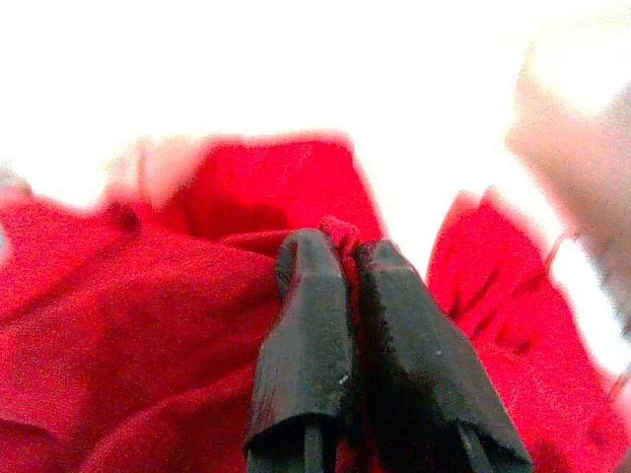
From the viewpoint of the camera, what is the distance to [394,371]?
59 mm

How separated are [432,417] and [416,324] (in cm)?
1.3

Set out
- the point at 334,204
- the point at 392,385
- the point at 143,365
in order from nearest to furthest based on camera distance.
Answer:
the point at 392,385 < the point at 143,365 < the point at 334,204

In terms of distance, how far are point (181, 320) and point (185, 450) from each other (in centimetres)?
3.2

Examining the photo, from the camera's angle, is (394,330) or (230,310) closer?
(394,330)

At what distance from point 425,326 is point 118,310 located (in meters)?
0.08

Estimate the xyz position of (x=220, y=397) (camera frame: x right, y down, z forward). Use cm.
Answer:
(-2.0, 3.5, 8.5)

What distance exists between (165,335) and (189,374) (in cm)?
1.3

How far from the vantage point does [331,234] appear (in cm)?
9.8

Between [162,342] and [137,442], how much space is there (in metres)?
0.03

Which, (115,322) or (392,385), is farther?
(115,322)

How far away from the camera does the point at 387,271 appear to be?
73mm

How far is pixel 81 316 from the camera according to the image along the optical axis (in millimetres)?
107

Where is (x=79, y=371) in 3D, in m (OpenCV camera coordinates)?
(-0.059, 0.035, 0.099)

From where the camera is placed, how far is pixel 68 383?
98mm

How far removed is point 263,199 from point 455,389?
0.09m

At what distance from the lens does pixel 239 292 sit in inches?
3.94

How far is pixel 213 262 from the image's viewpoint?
0.352ft

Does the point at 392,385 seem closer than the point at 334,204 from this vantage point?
Yes

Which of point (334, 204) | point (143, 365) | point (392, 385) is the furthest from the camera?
point (334, 204)

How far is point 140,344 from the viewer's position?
0.334 feet

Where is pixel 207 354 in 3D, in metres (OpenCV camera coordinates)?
(-0.026, 0.030, 0.097)

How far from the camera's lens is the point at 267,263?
0.338ft
